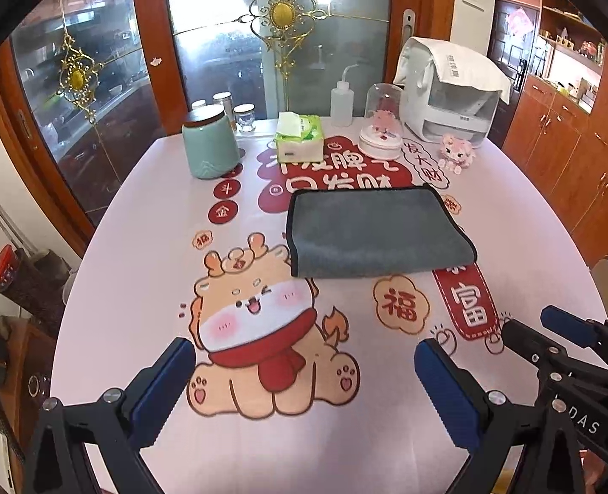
Is the spot at (495,298) located more distant from the camera compared to the spot at (472,142)?
No.
Is the spot at (210,390) located more distant from the camera compared to the spot at (420,60)?
No.
Is the spot at (190,365) located more distant from the camera compared to the spot at (474,334)?
No.
Work out how far the spot at (246,281) is from the camera's viewpoint. Give it in meters. Round it. Answer in a sentence.
The depth is 0.36 m.
Estimate how far the spot at (474,334) lies from the spot at (190,365) in the physical scene. Give it in meters. Round it. Answer in a sentence.
I'd say 0.36 m.
what is distance between the spot at (495,298) and the spot at (246,281)
Give it in meters. Round it. Tell me briefly.
Roughly 0.39 m.
